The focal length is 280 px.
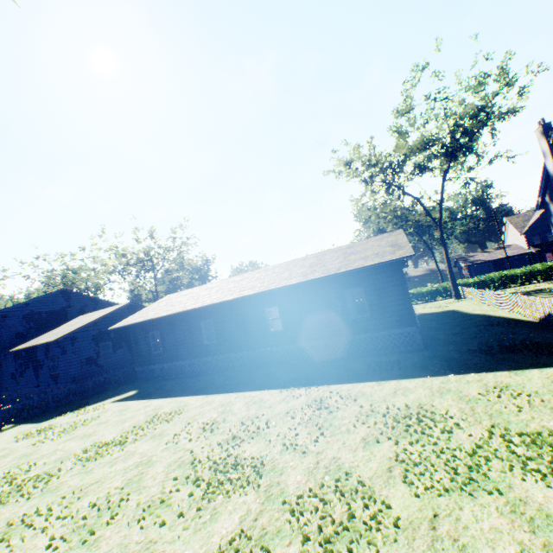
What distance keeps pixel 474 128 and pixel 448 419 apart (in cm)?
3077

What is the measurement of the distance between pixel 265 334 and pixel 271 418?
26.6 feet

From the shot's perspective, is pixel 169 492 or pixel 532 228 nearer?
pixel 169 492

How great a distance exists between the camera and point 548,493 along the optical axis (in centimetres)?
406

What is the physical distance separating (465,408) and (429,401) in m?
0.93

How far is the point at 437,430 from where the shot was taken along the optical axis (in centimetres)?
627

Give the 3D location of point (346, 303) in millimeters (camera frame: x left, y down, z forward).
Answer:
(-3771, 1476, 14992)

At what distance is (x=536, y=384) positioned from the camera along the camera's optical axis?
7.46 metres

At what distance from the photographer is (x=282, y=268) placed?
65.6ft

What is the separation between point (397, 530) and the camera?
3984 millimetres

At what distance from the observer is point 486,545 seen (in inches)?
138

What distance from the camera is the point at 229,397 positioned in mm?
12227

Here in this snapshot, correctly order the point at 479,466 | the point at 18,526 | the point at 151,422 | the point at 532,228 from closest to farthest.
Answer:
the point at 479,466, the point at 18,526, the point at 151,422, the point at 532,228

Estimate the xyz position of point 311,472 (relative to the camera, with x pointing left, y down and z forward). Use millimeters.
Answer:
(-729, 4075, 5758)

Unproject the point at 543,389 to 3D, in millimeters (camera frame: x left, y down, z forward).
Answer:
(-6865, 2895, 7098)

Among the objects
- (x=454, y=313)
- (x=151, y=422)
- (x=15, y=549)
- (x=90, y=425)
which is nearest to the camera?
(x=15, y=549)

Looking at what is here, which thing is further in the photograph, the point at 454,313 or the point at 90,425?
the point at 454,313

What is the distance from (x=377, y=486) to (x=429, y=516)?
99 centimetres

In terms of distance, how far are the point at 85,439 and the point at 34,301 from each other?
79.7 feet

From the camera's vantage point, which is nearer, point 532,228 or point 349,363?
point 349,363

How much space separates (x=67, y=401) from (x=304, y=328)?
16.9 meters

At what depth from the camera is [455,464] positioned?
504 centimetres

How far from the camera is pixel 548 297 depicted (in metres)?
19.9
